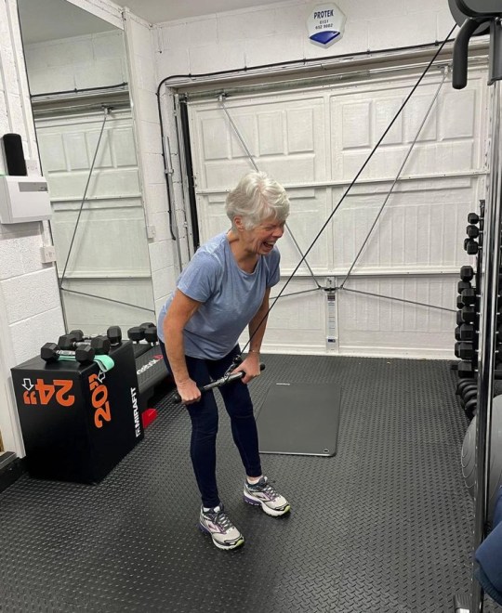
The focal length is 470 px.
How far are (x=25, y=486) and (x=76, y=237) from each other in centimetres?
148

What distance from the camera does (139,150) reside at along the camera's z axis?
11.6ft

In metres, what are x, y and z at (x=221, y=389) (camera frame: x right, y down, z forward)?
(-0.12, 0.34, 1.93)

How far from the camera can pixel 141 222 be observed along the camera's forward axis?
3598mm

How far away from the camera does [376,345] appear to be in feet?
12.7

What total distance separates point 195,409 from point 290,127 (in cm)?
261

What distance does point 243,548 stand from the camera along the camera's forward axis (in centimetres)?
185

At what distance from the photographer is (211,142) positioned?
385 centimetres

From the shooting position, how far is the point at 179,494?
7.29 ft

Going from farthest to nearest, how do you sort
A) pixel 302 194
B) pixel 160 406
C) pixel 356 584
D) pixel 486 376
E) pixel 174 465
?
1. pixel 302 194
2. pixel 160 406
3. pixel 174 465
4. pixel 356 584
5. pixel 486 376

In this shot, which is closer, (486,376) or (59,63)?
(486,376)

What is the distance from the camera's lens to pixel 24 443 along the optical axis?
7.82 feet

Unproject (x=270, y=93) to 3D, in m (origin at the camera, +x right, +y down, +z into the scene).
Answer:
(0.15, -1.63, 3.63)

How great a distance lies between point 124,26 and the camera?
3.34m

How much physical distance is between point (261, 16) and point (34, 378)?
115 inches

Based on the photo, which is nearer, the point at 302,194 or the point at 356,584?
the point at 356,584

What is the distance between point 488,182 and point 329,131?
2.76 metres

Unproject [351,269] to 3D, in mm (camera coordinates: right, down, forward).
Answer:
(803, -292, 3779)

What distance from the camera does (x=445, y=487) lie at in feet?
7.07

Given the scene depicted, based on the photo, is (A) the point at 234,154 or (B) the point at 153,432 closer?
(B) the point at 153,432

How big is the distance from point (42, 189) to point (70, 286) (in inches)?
25.3

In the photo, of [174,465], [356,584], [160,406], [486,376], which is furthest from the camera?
[160,406]

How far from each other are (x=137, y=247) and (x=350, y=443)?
2.09m
